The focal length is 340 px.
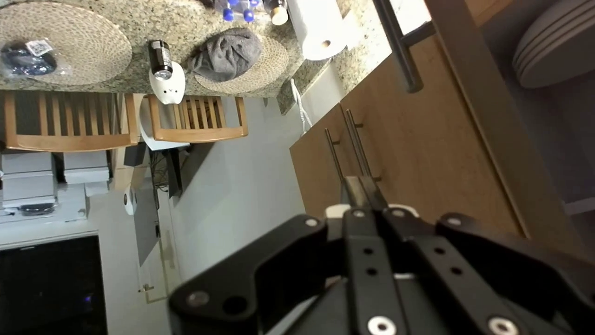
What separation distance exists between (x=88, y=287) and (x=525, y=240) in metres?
4.430

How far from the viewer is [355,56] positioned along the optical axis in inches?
46.01

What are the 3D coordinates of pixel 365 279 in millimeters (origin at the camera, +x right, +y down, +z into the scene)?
(16, 28, 86)

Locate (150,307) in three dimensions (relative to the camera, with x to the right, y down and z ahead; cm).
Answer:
(-159.4, 149.2, 365.5)

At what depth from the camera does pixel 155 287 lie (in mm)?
3685

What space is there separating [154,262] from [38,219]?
1334mm

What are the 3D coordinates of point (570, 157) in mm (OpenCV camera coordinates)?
(522, -20, 659)

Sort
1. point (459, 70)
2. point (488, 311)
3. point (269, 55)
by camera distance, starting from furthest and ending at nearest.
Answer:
point (269, 55), point (459, 70), point (488, 311)

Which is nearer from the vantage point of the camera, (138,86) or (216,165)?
(138,86)

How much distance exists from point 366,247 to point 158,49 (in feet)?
3.873

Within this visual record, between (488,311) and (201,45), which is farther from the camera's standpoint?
(201,45)

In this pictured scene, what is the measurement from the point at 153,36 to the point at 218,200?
167.7 cm

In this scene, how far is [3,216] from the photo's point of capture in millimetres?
3505

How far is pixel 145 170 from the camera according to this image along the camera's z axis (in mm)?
2999

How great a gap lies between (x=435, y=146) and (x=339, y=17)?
0.644 metres

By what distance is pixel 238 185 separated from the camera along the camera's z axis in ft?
7.353

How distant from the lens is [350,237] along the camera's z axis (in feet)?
0.346

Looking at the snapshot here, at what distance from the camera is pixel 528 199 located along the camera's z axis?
19.07 inches

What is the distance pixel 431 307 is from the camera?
0.279 feet

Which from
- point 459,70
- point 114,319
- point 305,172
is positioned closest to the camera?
point 459,70

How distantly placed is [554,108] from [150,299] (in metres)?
3.929

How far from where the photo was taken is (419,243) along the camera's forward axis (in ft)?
0.333

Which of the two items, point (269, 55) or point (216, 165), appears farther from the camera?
point (216, 165)
